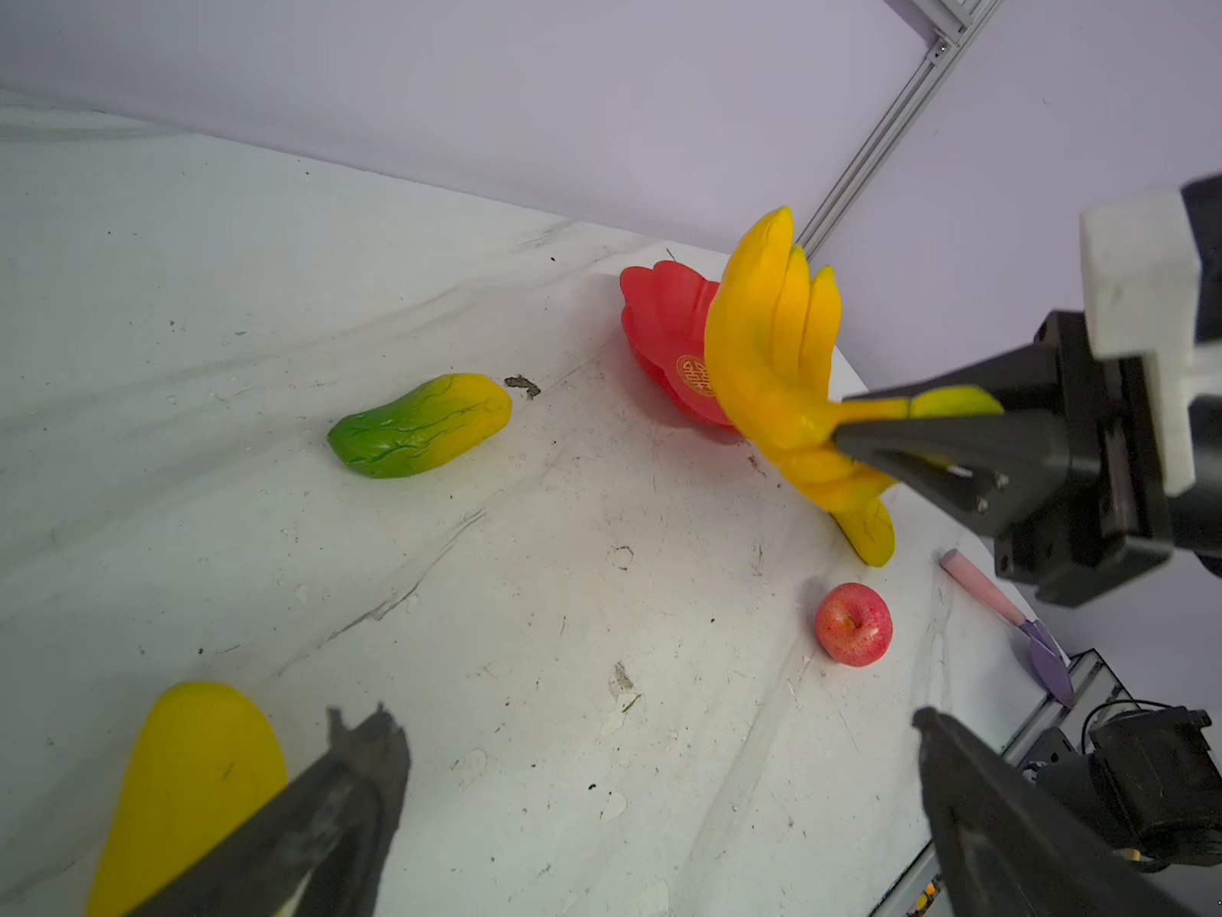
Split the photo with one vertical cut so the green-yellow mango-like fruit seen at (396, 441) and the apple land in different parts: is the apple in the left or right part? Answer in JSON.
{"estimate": "right"}
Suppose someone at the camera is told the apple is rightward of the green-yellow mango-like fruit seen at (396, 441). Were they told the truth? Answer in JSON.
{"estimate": "yes"}
